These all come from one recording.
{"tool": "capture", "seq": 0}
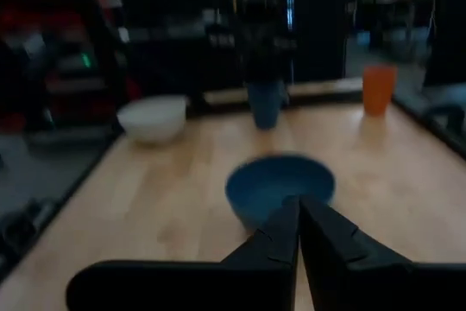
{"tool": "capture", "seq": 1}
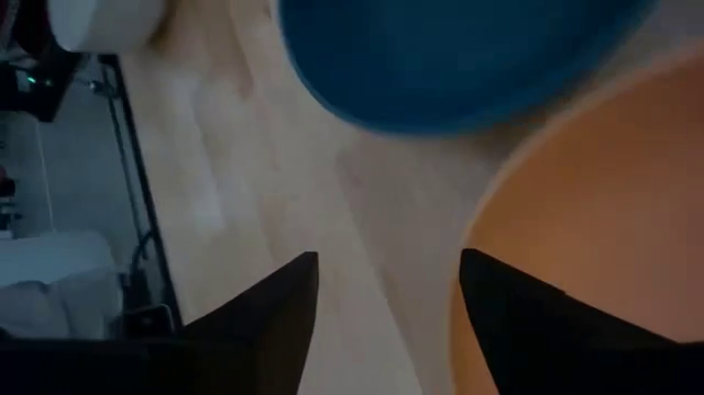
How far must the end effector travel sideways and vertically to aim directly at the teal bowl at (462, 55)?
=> right 0.045 meters, up 0.062 meters
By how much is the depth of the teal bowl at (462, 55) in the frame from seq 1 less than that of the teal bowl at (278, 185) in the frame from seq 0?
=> 0.254 meters
